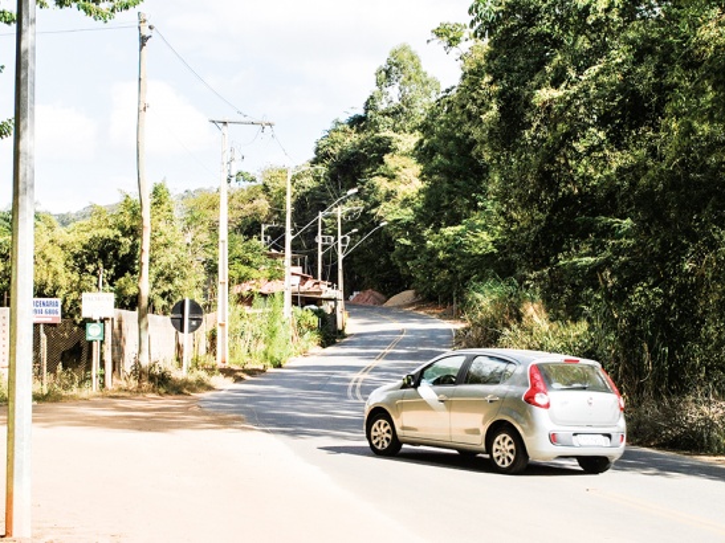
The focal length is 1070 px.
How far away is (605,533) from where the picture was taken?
9.53 metres

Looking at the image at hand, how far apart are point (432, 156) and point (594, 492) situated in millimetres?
52163

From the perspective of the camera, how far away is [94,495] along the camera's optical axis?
36.2 ft

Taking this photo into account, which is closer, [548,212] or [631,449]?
[631,449]

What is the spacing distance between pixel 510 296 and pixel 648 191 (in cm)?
1890

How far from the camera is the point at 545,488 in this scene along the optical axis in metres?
12.6

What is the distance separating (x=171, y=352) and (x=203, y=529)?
2956cm

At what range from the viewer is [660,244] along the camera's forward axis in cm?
2068

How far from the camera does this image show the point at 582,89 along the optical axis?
2402 cm

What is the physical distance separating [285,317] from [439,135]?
47.2 ft

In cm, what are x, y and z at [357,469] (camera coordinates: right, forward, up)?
(-7, 1372, -255)

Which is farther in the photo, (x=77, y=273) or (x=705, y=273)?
(x=77, y=273)

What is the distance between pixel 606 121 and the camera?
24.0 m

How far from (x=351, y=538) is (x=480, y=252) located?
41225 millimetres

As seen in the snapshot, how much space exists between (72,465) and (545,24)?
56.7 ft

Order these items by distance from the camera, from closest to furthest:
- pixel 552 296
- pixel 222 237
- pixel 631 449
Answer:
1. pixel 631 449
2. pixel 552 296
3. pixel 222 237

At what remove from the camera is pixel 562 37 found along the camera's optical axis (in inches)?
1030

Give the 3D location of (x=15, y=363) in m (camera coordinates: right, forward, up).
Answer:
(-2.67, 8.12, -0.71)

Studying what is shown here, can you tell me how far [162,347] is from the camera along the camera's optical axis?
36.7 m

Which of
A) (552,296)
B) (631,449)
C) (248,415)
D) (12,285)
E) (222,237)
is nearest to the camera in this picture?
(12,285)

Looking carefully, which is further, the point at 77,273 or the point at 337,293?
the point at 337,293

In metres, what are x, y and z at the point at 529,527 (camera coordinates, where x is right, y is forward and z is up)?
(1.50, 9.64, -2.31)

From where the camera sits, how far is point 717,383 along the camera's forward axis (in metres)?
19.0
